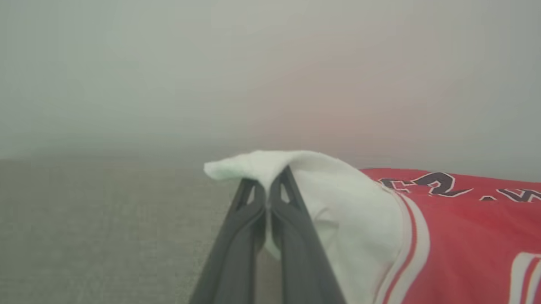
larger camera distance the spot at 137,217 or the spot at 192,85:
the spot at 192,85
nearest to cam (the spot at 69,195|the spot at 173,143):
the spot at 69,195
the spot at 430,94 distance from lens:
44.2 cm
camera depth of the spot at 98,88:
43.5 cm
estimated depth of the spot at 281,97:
44.3 cm
